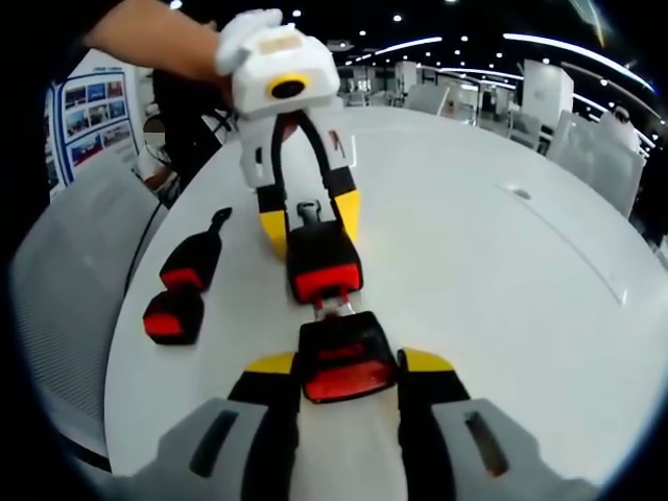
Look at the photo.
range to the spot at pixel <295, 223>: 9.5 inches.
the spot at pixel <437, 110> depth value: 40.9 inches.
nearer to lens (the spot at pixel <225, 168> / the spot at pixel <470, 189>): The spot at pixel <470, 189>.
nearest to cam (the spot at pixel <305, 144>|the spot at pixel <214, 353>): The spot at pixel <214, 353>.
